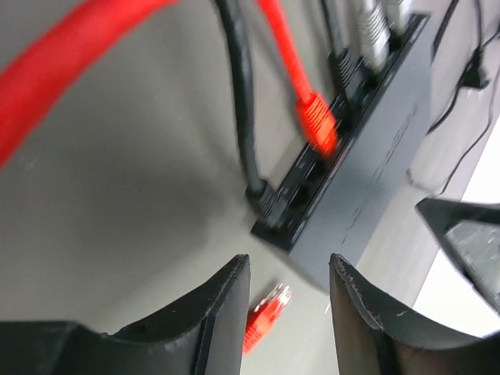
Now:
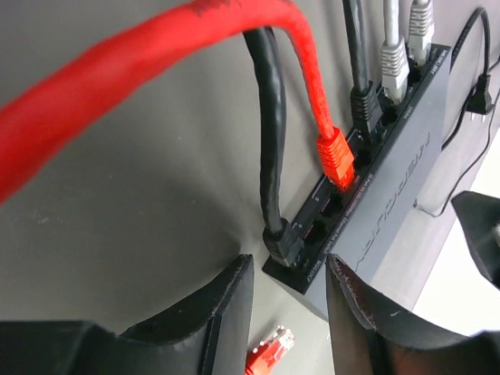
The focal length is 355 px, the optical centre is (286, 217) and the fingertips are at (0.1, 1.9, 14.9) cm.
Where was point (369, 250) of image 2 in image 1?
[358, 218]
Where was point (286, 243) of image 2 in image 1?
[268, 202]
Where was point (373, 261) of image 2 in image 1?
[364, 230]
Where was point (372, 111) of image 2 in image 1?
[350, 78]
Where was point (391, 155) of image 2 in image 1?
[373, 120]
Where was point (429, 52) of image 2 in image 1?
[408, 22]
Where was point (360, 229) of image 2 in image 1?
[345, 194]
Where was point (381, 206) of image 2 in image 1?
[368, 173]
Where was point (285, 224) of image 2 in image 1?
[266, 183]
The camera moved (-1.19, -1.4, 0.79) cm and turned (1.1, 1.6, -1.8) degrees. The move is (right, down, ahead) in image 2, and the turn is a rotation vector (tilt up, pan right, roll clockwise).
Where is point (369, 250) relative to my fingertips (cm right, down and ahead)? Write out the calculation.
Same point in image 1: (358, 218)
Lens distortion: small
Corrected for the turn = (358, 218) rotated by (-1.1, -1.6, 1.8) degrees = (348, 227)
Shift in y = 227 - 250 = -23 px
Pixels from centre = 227 - 217 = 10 px
Depth = (focal length × move down - pixels from centre × move ahead) / shift = (355 × (-1.4) - 10 × 0.79) / (-23) = (-497 - 7.9) / (-23) = -504.9 / (-23) = 22.0 cm
Right of the camera = (x - centre x) × depth / focal length = (369 - 286) × 22.0 / 355 = 5.1 cm
Down from the camera = (y - centre y) × depth / focal length = (250 - 217) × 22.0 / 355 = 2.0 cm
Offset = (right, down, depth) - fingertips = (5.1, 2.0, 22.0) - (0.1, 1.9, 14.9) = (5.0, 0.1, 7.1) cm
Between the fingers? no
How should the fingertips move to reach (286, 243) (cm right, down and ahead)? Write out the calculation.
Same point in image 1: (268, 202)
Lens distortion: small
Corrected for the turn = (268, 202) rotated by (-1.1, -1.6, 1.8) degrees = (258, 208)
Shift in y = 208 - 243 = -35 px
Pixels from centre = 208 - 217 = -9 px
Depth = (focal length × move down - pixels from centre × move ahead) / shift = (355 × (-1.4) - (-9) × 0.79) / (-35) = (-497 - (-7.11)) / (-35) = -489.89 / (-35) = 14.0 cm
Right of the camera = (x - centre x) × depth / focal length = (286 - 286) × 14.0 / 355 = 0.0 cm
Down from the camera = (y - centre y) × depth / focal length = (243 - 217) × 14.0 / 355 = 1.0 cm
Offset = (right, down, depth) - fingertips = (0.0, 1.0, 14.0) - (0.1, 1.9, 14.9) = (-0.1, -0.9, -0.9) cm
Between the fingers? maybe
